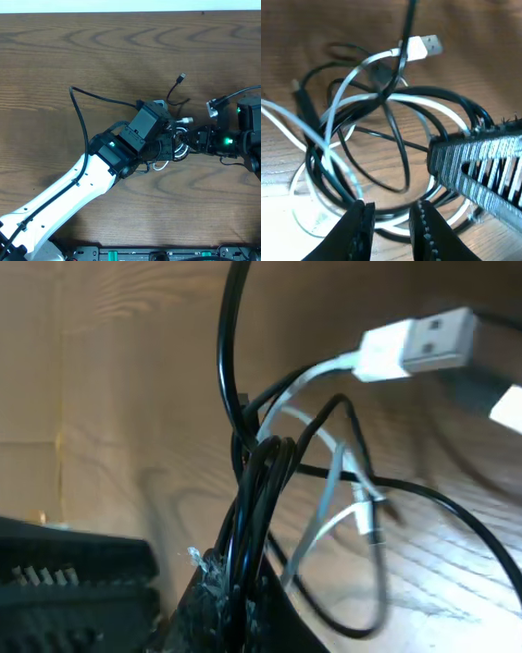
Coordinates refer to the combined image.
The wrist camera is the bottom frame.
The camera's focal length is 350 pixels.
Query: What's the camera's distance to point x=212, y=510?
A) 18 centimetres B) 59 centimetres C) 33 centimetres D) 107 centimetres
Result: C
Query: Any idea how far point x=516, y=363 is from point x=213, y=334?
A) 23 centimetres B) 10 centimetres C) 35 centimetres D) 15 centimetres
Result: A
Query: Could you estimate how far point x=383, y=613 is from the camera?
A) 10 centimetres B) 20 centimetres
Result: B
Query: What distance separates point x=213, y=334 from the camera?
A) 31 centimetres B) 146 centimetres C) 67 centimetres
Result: A
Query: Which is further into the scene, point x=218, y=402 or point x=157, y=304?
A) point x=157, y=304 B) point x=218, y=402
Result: A
